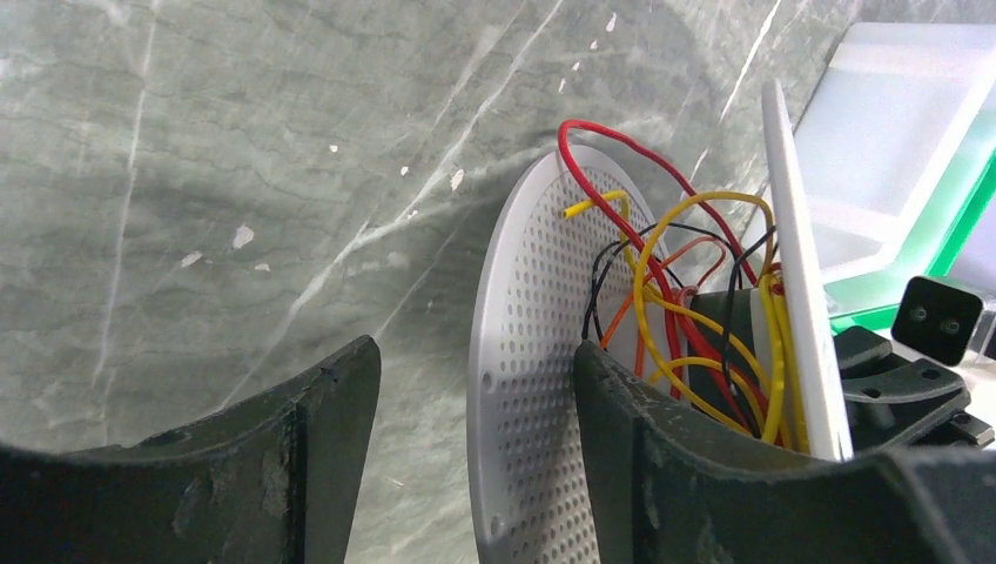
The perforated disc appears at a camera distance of 4.8 in.
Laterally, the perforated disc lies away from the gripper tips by 0.6 in to the right.
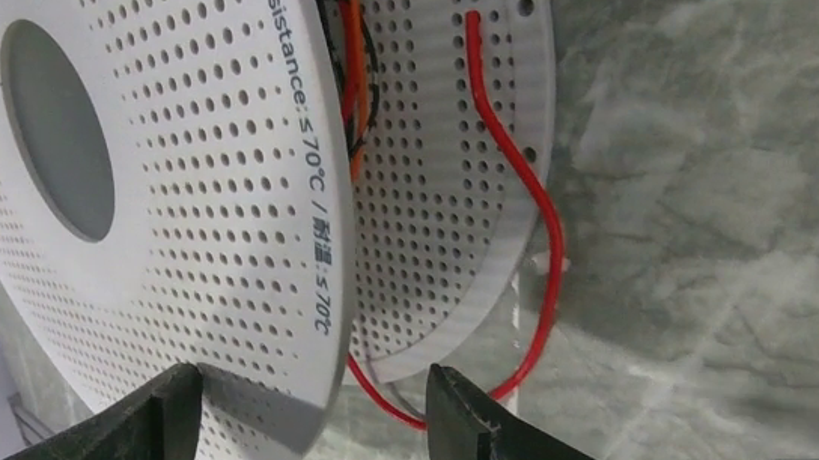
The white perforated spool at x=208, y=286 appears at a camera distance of 5.2 in.
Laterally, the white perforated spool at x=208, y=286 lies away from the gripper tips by 0.8 in to the left.
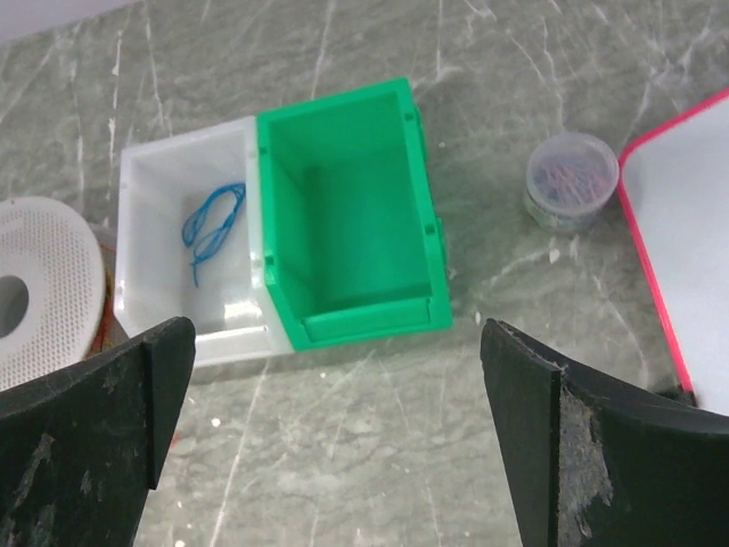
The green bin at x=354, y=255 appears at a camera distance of 16.4 in.
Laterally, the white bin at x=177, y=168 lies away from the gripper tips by 5.9 in to the left.
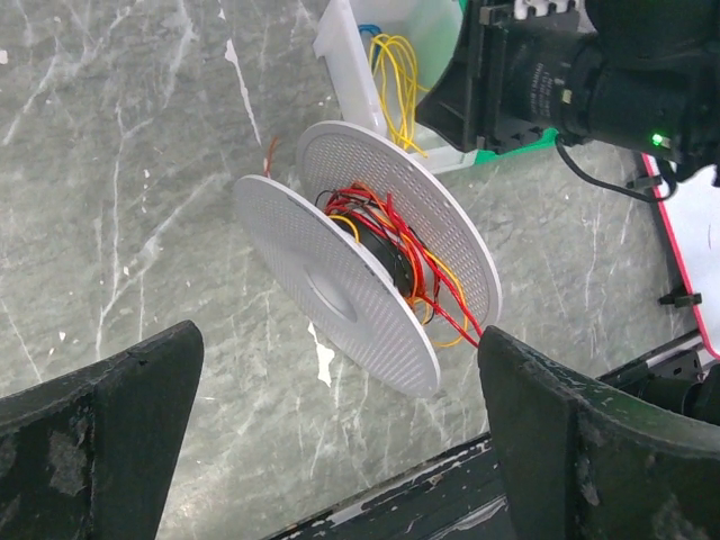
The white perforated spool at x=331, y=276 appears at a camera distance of 12.3 in.
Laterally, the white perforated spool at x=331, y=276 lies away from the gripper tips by 0.5 in to the left.
